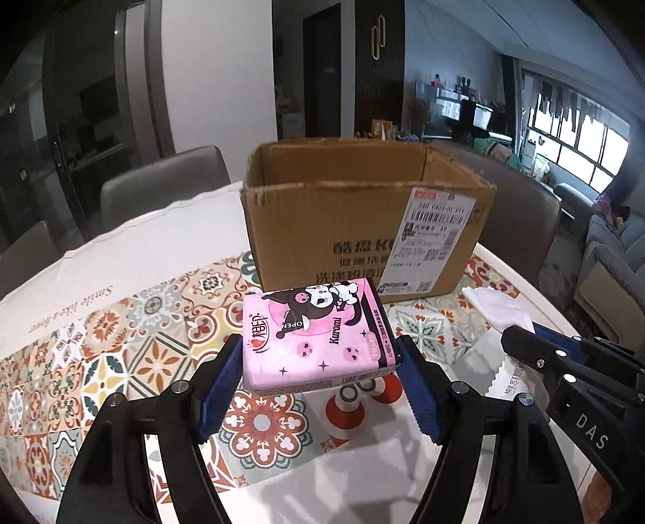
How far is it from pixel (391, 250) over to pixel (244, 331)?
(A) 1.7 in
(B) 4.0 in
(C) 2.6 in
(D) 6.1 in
(D)
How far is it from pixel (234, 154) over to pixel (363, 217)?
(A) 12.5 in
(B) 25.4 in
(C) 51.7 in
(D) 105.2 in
(C)
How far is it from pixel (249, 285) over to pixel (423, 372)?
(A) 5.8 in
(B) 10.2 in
(B)
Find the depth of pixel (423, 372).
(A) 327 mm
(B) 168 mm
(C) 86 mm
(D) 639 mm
(C)
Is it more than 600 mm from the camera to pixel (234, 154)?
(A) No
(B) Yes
(B)
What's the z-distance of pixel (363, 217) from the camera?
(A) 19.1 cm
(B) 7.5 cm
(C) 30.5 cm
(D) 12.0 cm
(A)
